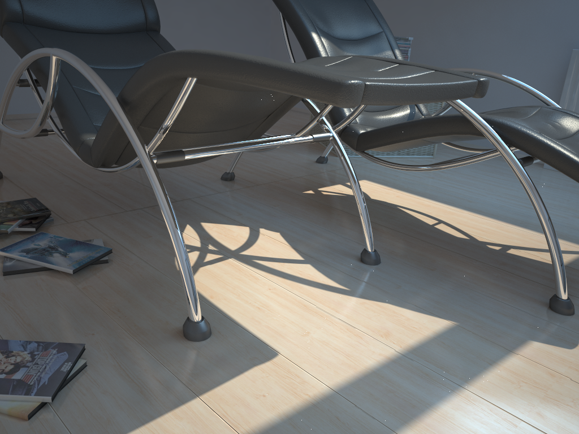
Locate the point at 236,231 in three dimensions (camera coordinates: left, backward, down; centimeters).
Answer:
(22, -203, 6)

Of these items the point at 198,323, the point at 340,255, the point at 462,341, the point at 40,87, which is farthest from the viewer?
the point at 40,87

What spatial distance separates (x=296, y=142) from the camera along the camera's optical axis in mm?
1717

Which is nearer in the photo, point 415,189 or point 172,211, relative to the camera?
point 172,211

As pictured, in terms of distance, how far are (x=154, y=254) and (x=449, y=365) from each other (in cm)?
104

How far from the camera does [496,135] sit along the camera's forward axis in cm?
163

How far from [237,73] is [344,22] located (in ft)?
5.18

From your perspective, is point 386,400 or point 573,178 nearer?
point 386,400

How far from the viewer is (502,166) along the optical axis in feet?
11.5

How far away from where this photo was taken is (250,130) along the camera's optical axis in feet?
6.39

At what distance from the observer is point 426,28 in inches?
161

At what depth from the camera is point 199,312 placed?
1.31 metres

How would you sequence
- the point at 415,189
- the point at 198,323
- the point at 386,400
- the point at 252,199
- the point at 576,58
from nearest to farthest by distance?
the point at 386,400 → the point at 198,323 → the point at 252,199 → the point at 415,189 → the point at 576,58

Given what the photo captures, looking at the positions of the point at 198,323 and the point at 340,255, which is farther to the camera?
the point at 340,255

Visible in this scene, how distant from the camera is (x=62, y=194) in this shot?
2300 millimetres

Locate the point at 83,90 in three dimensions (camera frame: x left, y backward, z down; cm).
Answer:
(79, -193, -49)

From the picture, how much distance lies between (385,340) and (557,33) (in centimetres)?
303

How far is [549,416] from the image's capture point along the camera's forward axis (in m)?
1.13

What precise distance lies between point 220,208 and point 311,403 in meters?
1.30

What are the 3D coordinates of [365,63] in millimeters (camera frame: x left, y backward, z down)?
(-220, -1447, -445)

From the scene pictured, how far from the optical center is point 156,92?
1362 millimetres

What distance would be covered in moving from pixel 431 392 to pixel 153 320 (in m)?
0.75

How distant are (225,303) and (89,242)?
0.63m
